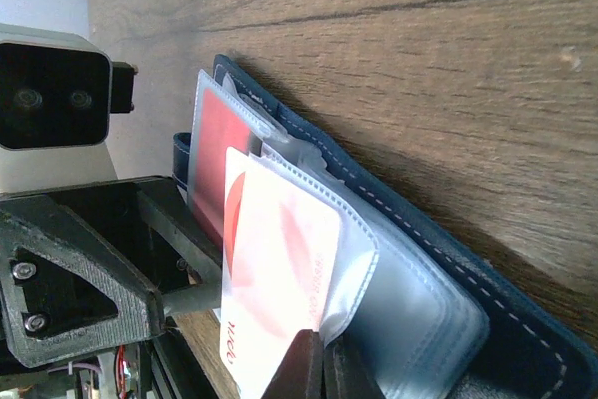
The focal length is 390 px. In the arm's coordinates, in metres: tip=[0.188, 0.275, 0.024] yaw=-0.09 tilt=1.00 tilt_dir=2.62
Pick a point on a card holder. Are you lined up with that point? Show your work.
Card holder: pixel (533, 373)
Spot straight below the gripper: (366, 341)
Error right in the picture ≈ 0.044 m
Error up in the picture ≈ 0.010 m (measured in the arm's xy plane; from this camera angle, the point appears below the landing spot)
Picture right, in the arm's axes = (cos(yaw), sin(yaw)) = (cos(-0.09), sin(-0.09)) = (0.996, -0.090)
Picture up, in the arm's axes = (-sin(yaw), cos(yaw)) = (0.090, 0.996)
Move = error right * picture right + error up * picture up = 0.044 * (0.996, -0.090) + 0.010 * (0.090, 0.996) = (0.045, 0.006) m
New position = tip + move = (0.188, 0.275) + (0.045, 0.006) = (0.233, 0.281) m
Length of the move = sqrt(0.045^2 + 0.006^2) = 0.045 m
Lined up (within 0.02 m)? 0.045 >= 0.02, so no
